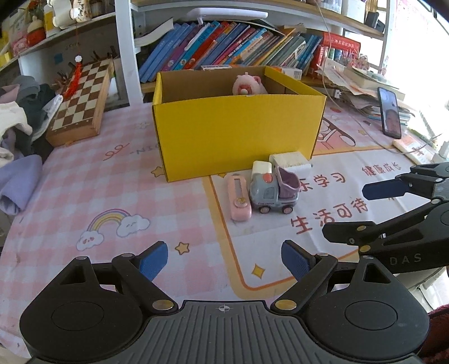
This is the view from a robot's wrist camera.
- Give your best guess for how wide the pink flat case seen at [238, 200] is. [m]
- I'd put it at 0.025 m.
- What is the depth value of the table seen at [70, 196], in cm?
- Its depth is about 27.2 cm.
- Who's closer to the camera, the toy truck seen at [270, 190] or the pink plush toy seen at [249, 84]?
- I'd say the toy truck.
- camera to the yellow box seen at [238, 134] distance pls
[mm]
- It's about 266 mm away.
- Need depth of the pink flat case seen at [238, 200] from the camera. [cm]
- It's roughly 24.6 cm from the lens.
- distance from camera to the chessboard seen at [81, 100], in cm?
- 39.1 cm from the camera.
